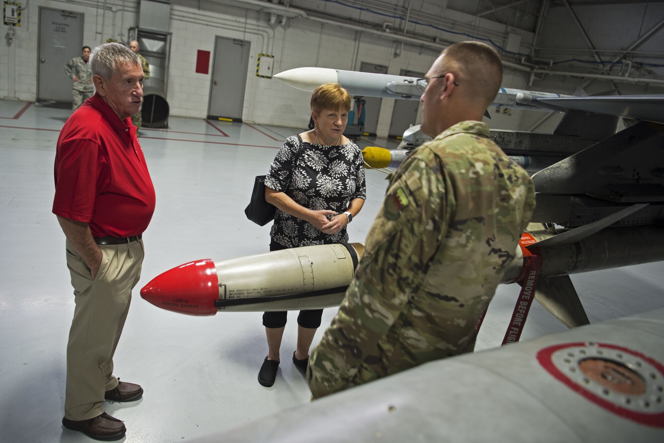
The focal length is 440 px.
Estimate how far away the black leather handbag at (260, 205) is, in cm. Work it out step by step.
Edge pixels: (265, 175), (251, 220)
Physical span ≈ 28.6 cm
Span in pixels = sqrt((265 - 251)^2 + (220 - 175)^2) = 47 px
Distance from the camera = focal length * physical span / span in pixels = 440 * 28.6 / 47 = 267.7 cm
